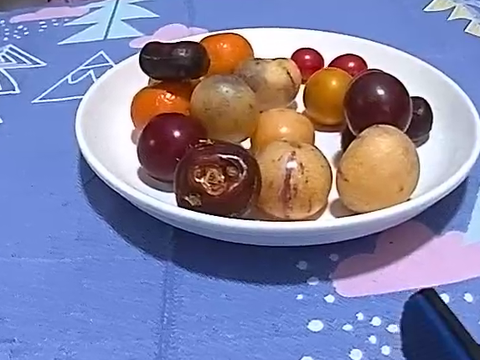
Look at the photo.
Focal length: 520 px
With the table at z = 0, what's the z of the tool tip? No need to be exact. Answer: The tips are 9 cm up.
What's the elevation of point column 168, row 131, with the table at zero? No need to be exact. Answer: Its height is 4 cm.
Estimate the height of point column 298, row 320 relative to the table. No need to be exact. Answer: Its height is 0 cm.
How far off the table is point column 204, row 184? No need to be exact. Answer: It's 4 cm up.
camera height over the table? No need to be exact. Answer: It's 19 cm up.
